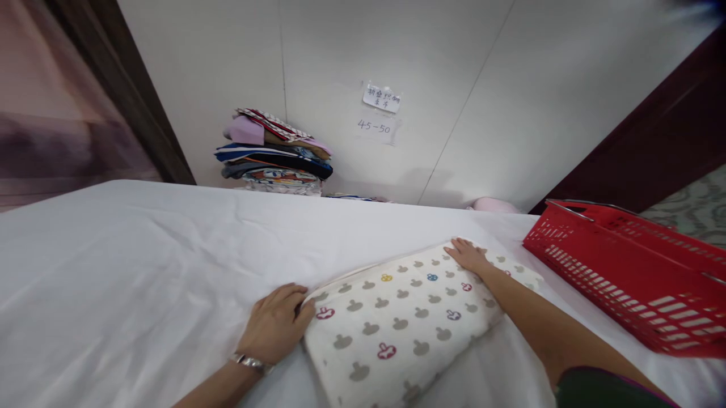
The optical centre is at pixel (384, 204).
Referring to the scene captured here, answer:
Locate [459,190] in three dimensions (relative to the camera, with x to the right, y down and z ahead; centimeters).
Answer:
(70.6, -17.4, 166.5)

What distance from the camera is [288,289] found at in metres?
0.31

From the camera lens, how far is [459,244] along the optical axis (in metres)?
0.56

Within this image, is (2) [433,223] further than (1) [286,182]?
No

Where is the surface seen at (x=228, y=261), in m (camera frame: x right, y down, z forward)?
(-0.339, 0.163, 0.380)

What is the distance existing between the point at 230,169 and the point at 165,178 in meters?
0.93

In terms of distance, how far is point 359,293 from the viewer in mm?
345

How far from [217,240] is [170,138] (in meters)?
1.33

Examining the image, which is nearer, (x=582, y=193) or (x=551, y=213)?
(x=551, y=213)

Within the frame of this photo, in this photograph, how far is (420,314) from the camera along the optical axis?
13.00 inches

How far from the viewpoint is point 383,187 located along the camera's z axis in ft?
4.50

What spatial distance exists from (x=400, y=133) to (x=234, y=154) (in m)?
0.89

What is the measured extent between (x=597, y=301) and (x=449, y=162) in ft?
3.93

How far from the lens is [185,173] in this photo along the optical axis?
1.26 m

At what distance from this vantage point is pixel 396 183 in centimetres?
137.6

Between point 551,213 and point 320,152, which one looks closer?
point 551,213

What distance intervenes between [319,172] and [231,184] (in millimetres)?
396

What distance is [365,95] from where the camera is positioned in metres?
0.93

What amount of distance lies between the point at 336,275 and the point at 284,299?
0.13 meters

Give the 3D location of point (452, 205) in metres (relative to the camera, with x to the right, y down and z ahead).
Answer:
(0.636, 0.010, 1.646)

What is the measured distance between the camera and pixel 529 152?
156.5 centimetres

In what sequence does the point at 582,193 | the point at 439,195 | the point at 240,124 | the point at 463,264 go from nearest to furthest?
1. the point at 463,264
2. the point at 240,124
3. the point at 439,195
4. the point at 582,193

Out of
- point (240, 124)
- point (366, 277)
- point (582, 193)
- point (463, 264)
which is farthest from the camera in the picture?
point (582, 193)
